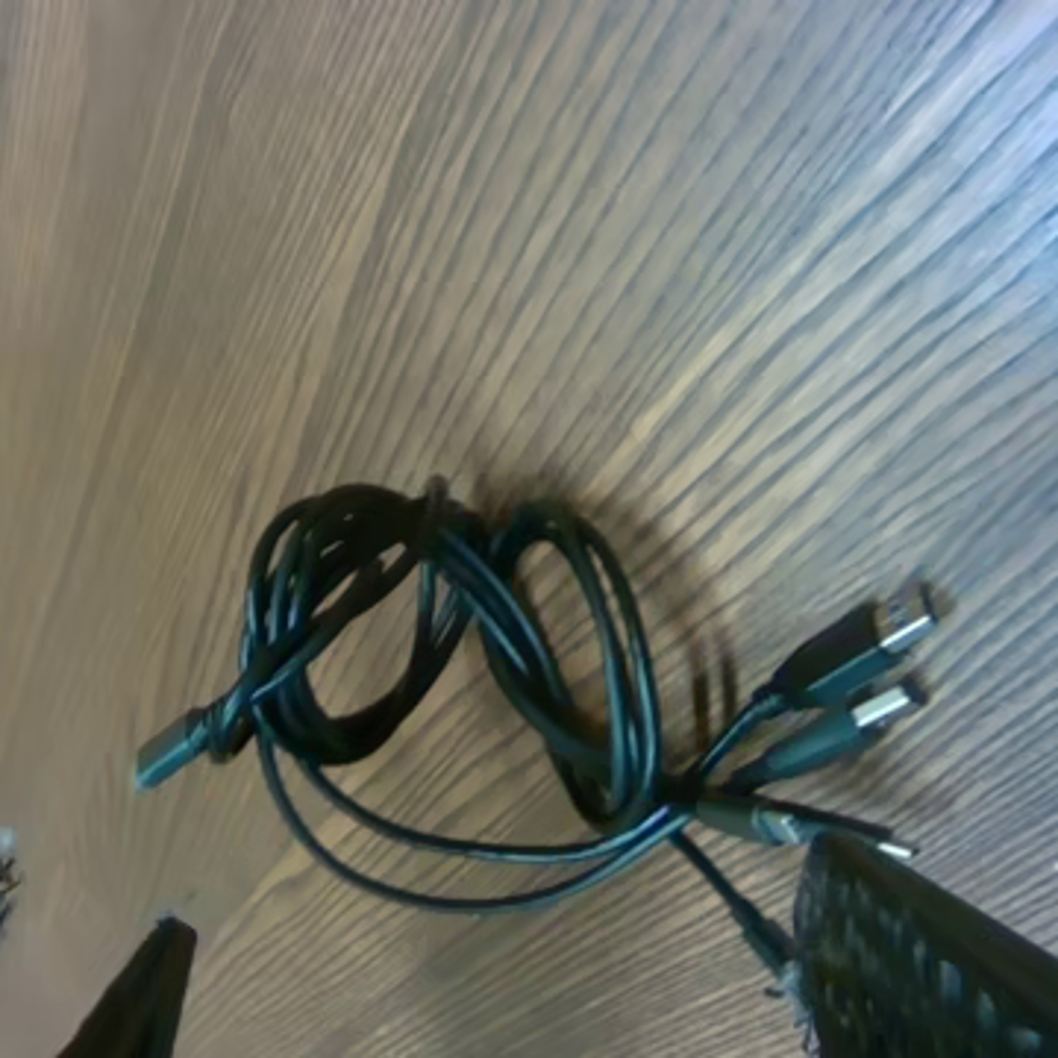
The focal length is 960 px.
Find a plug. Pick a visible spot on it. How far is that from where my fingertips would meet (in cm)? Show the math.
Where the fingertips would meet: pixel (407, 874), depth ≈ 9.5 cm
Plug: pixel (859, 648), depth ≈ 22.5 cm
Forward = object depth - fingertip depth = 22.5 - 9.5 = 13.0 cm
Right of the fingertips ≈ 10.7 cm
Down from the fingertips ≈ -0.5 cm
Distance = √(forward² + right² + down²) = √(13.0² + 10.7² + (-0.5)²) = 16.8 cm
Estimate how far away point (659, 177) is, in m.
0.242
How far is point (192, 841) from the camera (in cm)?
49.0
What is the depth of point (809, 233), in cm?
21.9
